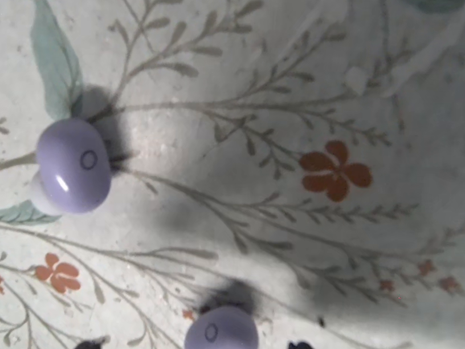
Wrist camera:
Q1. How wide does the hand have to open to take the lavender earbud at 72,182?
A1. 1.5 centimetres

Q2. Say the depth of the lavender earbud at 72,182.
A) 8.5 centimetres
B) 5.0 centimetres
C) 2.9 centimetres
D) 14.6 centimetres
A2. A

